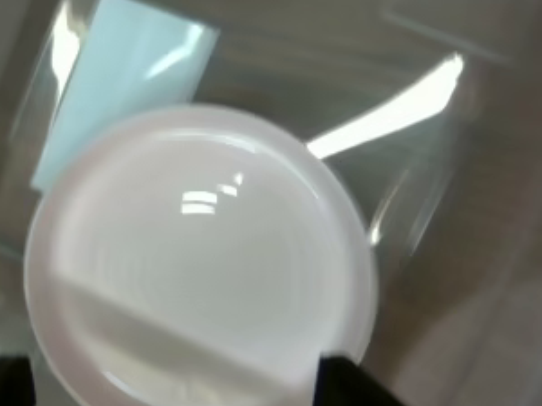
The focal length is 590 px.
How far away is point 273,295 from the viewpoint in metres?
0.321

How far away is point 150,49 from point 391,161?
14.7 cm

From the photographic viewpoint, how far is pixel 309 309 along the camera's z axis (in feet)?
1.055

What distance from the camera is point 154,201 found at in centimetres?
32.2

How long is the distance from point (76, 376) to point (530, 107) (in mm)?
281

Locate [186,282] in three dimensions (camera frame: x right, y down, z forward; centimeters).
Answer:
(-4.7, 4.4, 32.2)

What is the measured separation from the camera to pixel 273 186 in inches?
12.34

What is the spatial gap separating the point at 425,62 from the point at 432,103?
0.074ft

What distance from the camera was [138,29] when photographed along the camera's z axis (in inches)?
12.82

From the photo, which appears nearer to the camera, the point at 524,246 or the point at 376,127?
the point at 524,246

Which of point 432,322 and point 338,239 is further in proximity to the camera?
point 432,322

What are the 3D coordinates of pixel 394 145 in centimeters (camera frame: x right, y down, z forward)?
(6.5, -3.2, 33.2)

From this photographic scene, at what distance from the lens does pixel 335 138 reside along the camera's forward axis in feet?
1.088

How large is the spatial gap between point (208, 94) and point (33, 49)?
0.350 feet

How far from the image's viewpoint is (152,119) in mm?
301

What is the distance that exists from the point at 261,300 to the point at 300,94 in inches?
4.50

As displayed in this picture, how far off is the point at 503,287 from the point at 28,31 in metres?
0.274

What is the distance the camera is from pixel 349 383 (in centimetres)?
8.4

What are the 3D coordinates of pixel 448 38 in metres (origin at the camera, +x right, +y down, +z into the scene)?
(0.092, -0.087, 0.327)

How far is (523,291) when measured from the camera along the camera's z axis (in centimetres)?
27.0
